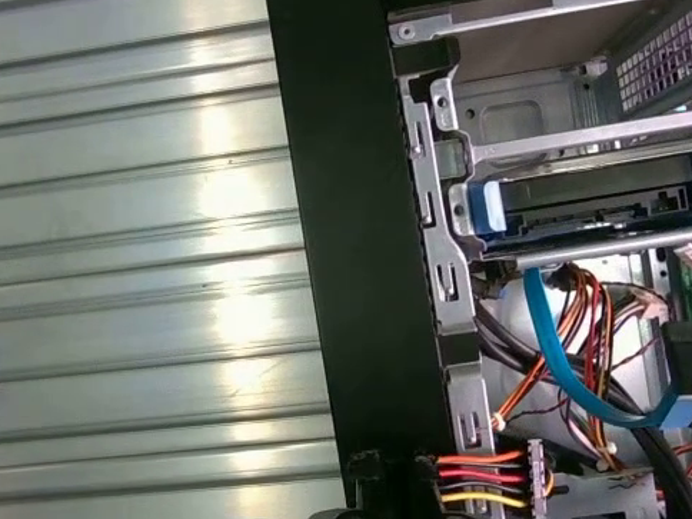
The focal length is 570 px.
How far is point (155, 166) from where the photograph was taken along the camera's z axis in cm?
35.6

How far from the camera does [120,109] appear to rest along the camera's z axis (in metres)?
0.356

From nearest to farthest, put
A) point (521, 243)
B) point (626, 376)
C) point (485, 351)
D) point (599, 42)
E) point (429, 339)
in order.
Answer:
point (429, 339) → point (521, 243) → point (485, 351) → point (599, 42) → point (626, 376)

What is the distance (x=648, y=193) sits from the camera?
0.615 feet

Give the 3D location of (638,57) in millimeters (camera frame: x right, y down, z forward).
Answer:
(149, -103, 286)

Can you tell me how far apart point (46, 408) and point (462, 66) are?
33.0 centimetres

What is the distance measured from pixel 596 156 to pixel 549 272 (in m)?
0.137

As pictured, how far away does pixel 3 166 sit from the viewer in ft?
1.186

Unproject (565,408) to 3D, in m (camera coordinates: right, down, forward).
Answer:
(0.122, 0.083, 0.317)

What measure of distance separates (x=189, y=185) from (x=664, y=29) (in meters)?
0.270

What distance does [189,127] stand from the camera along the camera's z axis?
354 mm

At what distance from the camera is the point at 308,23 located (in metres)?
0.173

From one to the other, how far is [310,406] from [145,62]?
24.2cm

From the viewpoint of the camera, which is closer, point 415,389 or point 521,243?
point 415,389

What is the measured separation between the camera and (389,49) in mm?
172

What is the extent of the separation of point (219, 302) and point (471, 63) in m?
0.203

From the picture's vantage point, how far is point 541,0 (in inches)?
6.85

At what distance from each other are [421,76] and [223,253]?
0.688 feet

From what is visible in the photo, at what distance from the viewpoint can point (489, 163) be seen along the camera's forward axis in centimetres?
19.1

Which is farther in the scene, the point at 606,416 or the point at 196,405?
the point at 196,405

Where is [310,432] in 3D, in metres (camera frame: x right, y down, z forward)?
(-0.022, 0.108, 0.354)

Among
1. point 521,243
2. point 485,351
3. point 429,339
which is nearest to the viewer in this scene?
point 429,339

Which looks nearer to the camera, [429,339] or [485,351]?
[429,339]
